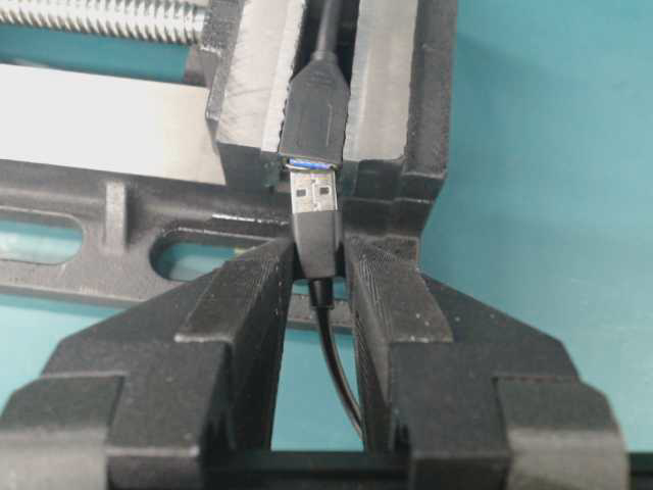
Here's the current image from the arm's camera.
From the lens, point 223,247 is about 26 cm away.
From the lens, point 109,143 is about 23 cm away.
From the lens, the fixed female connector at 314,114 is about 21 cm away.
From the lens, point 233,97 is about 21 cm away.
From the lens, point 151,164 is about 23 cm away.
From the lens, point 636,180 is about 28 cm away.
